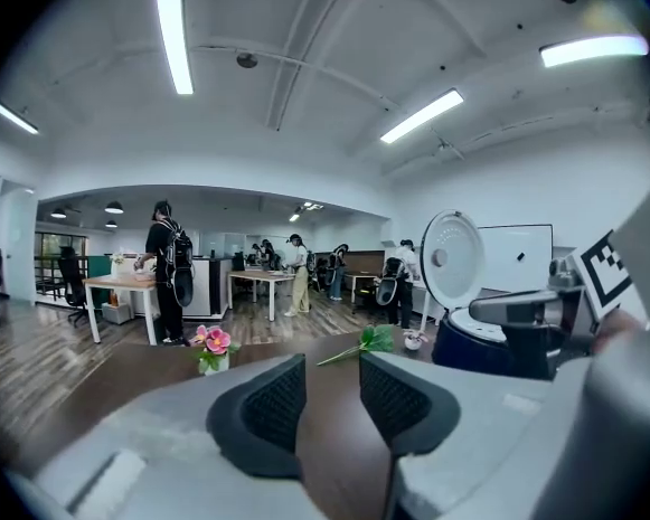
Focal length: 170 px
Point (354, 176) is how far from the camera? 10.4 feet.
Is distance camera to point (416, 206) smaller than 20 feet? Yes.
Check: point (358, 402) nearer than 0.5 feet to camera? No.
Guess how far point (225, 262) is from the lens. 8.8 feet.
